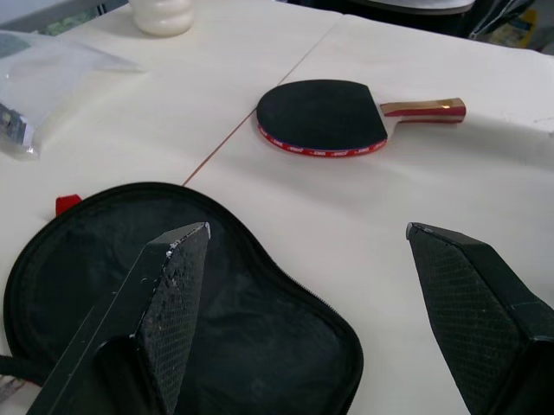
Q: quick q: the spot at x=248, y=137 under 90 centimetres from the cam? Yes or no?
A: Yes.
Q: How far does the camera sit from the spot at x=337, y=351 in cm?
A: The camera is 22.5 centimetres from the spot at x=337, y=351.
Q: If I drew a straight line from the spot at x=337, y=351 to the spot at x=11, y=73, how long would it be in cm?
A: Straight line: 46.9 centimetres.
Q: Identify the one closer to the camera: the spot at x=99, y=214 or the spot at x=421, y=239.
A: It looks like the spot at x=421, y=239 is nearer.
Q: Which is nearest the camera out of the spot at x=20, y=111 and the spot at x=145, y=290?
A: Should be the spot at x=145, y=290.
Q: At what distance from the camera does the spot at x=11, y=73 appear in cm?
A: The camera is 39.7 centimetres from the spot at x=11, y=73.
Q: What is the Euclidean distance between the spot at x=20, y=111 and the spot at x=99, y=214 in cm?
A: I get 17.8 centimetres.
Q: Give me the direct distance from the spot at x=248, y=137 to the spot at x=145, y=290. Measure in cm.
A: Straight line: 33.5 centimetres.
